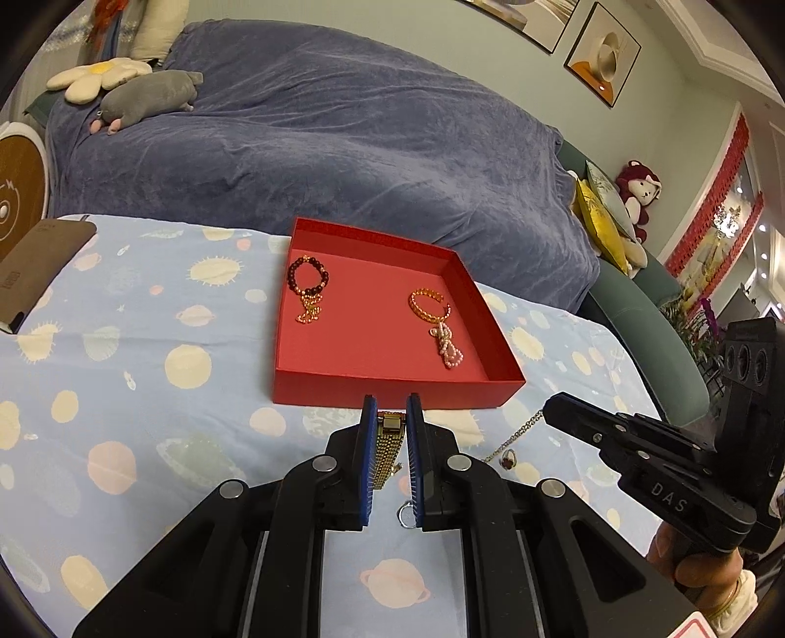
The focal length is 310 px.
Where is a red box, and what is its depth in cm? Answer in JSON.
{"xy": [366, 344], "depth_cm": 32.1}
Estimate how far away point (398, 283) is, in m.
0.419
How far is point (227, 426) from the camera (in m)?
0.201
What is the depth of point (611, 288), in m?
1.067
